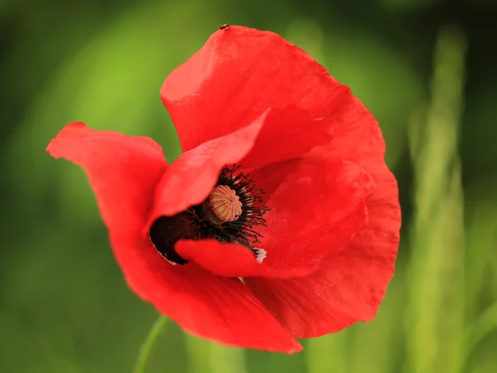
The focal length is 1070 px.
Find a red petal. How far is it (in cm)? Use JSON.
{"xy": [144, 264], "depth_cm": 22.0}
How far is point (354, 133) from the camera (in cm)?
26.3
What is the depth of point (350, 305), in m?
0.252
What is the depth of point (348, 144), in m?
0.264
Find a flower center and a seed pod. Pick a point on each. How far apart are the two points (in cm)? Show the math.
Flower center: pixel (216, 217), depth ≈ 25.6 cm
Seed pod: pixel (225, 203), depth ≈ 25.1 cm
Gap in the image plane ≈ 0.4 cm
Depth gap = 25.6 − 25.1 = 0.5 cm
Total distance = √(gap in the image plane² + depth gap²) = √(0.4² + 0.5²) = 0.6 cm
